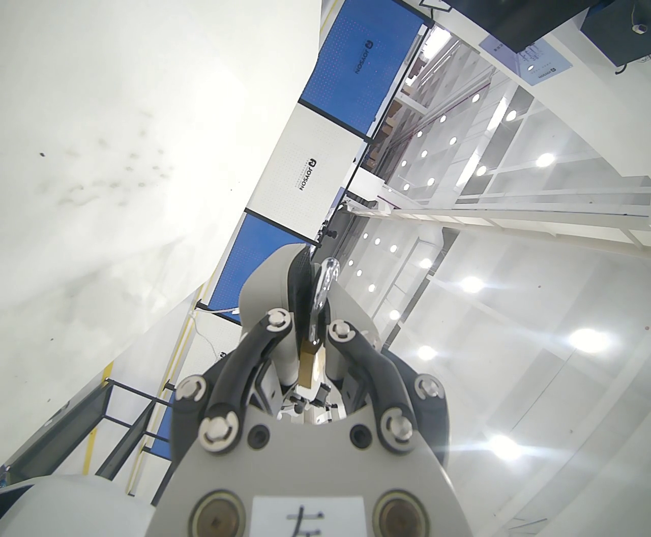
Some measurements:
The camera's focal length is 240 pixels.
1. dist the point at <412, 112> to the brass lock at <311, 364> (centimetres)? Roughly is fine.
approx 876 centimetres
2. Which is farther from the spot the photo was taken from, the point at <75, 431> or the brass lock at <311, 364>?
The point at <75, 431> lies farther out.
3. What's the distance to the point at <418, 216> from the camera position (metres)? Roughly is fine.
The point at <418, 216> sits about 5.96 metres away.
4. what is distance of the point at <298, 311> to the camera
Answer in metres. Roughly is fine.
I'd estimate 0.11 metres.
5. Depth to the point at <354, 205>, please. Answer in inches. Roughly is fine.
Approximately 285 inches.
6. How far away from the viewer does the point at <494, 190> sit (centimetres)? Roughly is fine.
It's 460 centimetres away.
